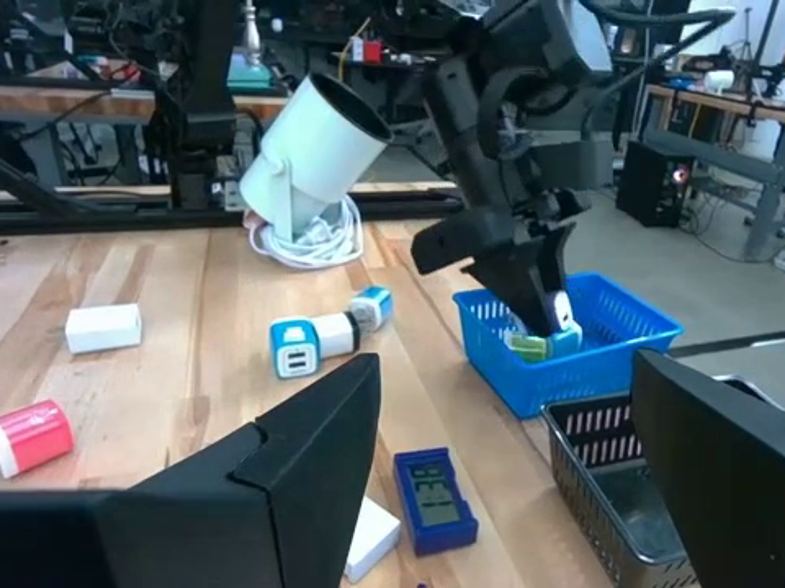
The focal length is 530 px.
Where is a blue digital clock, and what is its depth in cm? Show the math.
Pixel: (439, 515)
Edges: (405, 506), (459, 492)
Apparent size = √((459 − 405)² + (506 − 492)²) = 56 px
True size ≈ 3.3 cm
Distance from the camera = focal length × true size / apparent size = 530 × 3.3 / 56 = 31.2 cm
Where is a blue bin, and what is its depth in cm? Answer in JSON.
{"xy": [623, 325], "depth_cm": 46.2}
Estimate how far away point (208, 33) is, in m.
0.528
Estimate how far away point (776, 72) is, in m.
3.029
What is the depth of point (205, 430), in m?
0.354
